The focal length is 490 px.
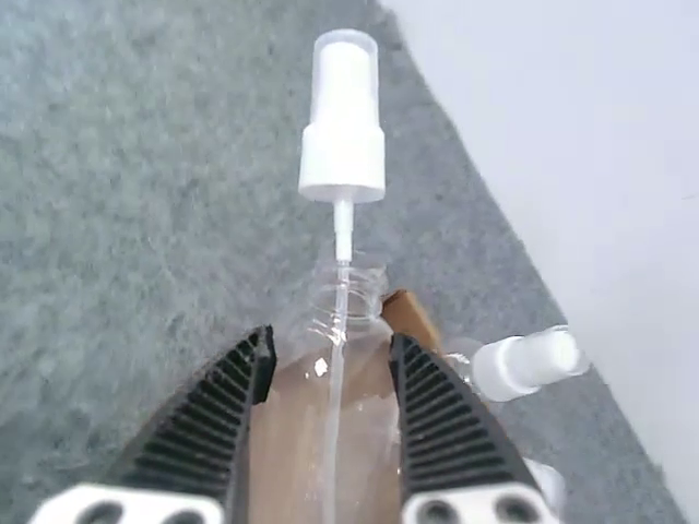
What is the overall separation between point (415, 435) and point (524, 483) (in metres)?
0.021

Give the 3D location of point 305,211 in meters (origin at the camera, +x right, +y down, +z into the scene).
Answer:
(-0.036, -0.033, 0.317)

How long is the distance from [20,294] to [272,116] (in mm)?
183

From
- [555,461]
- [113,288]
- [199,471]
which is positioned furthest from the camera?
[555,461]

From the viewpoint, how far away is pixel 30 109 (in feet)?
0.858

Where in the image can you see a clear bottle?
(328,438)

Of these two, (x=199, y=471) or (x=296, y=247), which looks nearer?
(x=199, y=471)

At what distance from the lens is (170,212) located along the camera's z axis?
0.907 ft

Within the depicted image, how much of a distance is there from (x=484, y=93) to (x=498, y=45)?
0.036 meters

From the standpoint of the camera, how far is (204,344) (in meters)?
0.259

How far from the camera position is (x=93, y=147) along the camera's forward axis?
0.270 meters

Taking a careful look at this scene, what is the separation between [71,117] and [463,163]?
277 mm

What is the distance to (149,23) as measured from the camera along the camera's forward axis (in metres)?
0.317

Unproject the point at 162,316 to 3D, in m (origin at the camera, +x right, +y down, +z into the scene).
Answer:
(-0.102, 0.027, 0.254)

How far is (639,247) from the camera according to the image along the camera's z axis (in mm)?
335

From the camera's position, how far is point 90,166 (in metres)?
0.265

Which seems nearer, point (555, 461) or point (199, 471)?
point (199, 471)

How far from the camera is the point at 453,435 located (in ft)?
0.304
